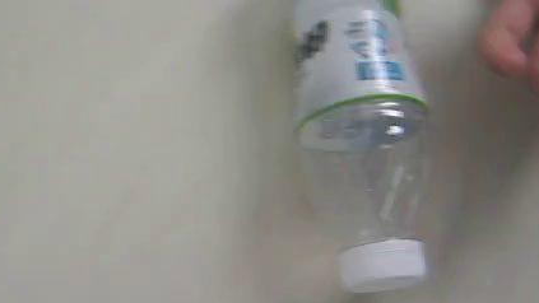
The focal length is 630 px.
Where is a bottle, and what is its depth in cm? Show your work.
Position in the image: (361, 116)
Endpoints: (296, 107), (425, 100)
Apparent span = √((425 - 296)² + (107 - 100)²) = 129 px
True span ≈ 6.6 cm
Distance from the camera = focal length · true span / apparent span = 630 · 6.6 / 129 = 32.2 cm
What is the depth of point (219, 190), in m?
0.37
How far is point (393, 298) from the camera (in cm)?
34.7
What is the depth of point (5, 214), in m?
0.37
